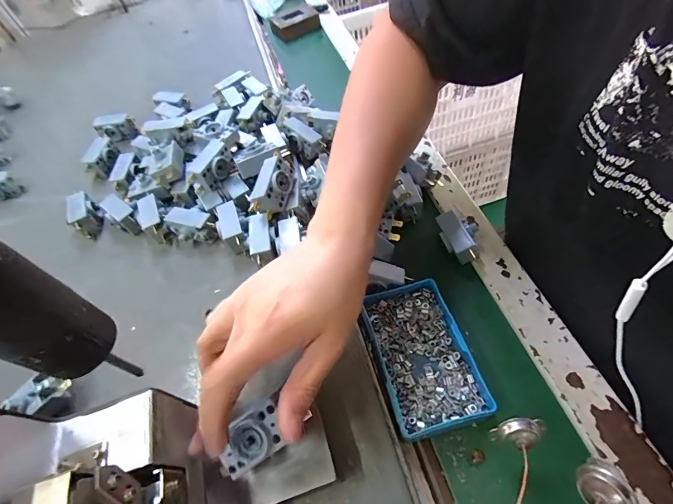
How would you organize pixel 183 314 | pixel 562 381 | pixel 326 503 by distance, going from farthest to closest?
pixel 183 314, pixel 562 381, pixel 326 503

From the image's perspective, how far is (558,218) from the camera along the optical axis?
0.957 feet

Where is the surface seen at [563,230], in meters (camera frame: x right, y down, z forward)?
(0.184, -0.017, 0.288)

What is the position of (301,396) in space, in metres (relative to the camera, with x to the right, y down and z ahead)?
(-0.020, 0.083, 0.202)

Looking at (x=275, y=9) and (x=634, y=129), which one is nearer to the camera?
(x=634, y=129)

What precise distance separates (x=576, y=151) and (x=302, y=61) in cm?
52.4

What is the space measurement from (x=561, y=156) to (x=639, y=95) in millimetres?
94

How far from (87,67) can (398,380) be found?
0.83 meters

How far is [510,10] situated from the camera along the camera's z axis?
0.23 meters

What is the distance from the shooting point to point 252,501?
0.21 metres

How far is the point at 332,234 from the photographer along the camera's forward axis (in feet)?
0.79

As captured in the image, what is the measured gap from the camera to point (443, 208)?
15.21 inches

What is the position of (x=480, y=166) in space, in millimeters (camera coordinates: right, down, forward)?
(449, -265, 1103)

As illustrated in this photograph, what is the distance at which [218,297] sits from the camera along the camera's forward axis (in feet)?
1.08

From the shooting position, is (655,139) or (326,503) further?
(326,503)

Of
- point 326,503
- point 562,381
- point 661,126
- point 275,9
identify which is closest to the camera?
point 661,126

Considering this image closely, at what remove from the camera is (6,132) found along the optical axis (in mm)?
547

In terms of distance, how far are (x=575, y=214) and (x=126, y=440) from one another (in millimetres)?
337

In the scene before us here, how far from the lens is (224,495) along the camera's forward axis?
216mm

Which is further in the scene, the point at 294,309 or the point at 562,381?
the point at 562,381

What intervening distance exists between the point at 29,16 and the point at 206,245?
3.684 ft

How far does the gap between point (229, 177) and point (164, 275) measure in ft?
0.39

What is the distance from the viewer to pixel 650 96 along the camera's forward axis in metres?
0.19
